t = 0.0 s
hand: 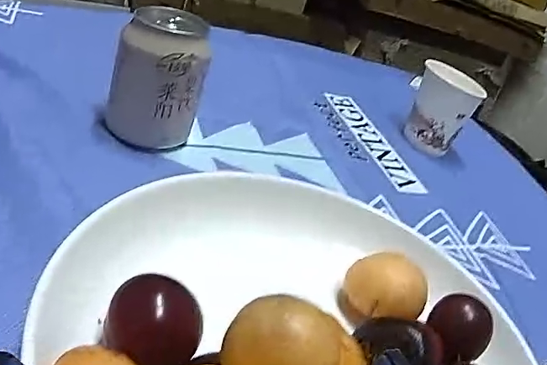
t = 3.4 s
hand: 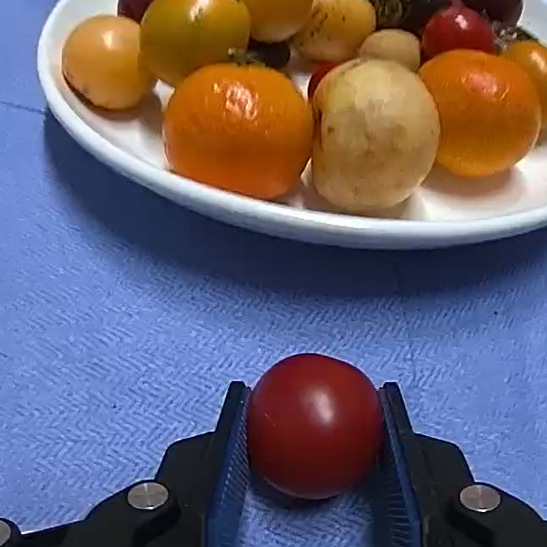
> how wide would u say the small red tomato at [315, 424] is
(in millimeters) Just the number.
29
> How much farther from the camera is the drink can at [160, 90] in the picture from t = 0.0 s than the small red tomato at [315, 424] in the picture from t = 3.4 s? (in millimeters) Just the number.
233
